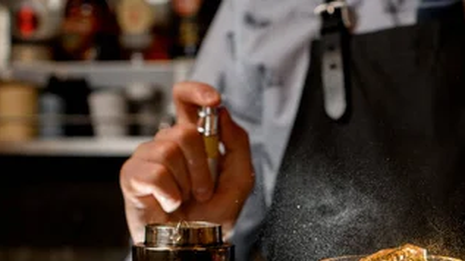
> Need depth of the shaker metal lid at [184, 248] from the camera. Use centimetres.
109.6 centimetres
